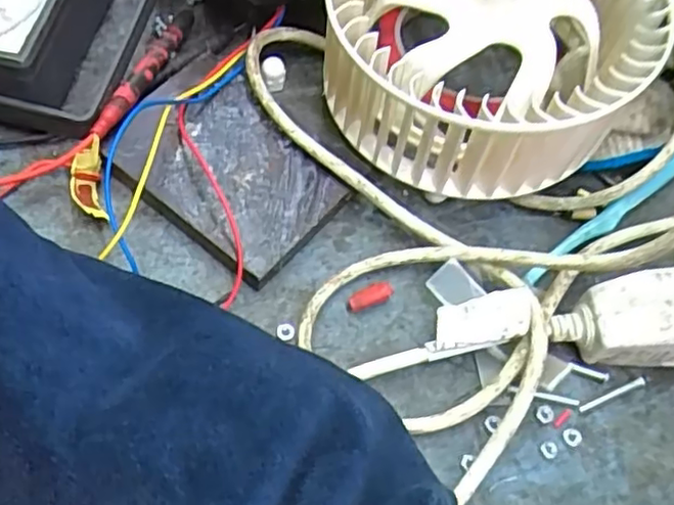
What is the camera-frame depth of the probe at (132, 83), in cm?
32.9
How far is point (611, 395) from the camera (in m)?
0.285
